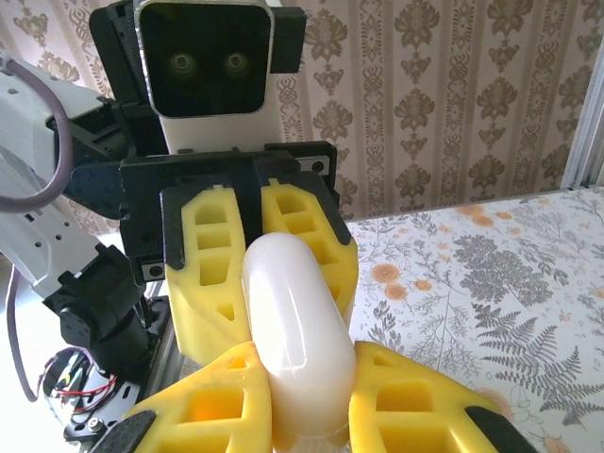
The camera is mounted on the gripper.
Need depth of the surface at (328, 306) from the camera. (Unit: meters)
Approx. 0.084 meters

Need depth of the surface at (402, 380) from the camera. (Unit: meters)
Approx. 0.071 meters

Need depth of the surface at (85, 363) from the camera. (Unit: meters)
Approx. 0.459 meters

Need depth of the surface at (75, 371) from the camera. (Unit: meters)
Approx. 0.444 meters

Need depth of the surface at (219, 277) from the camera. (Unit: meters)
Approx. 0.115 meters

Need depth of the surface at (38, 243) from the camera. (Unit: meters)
Approx. 0.341 meters

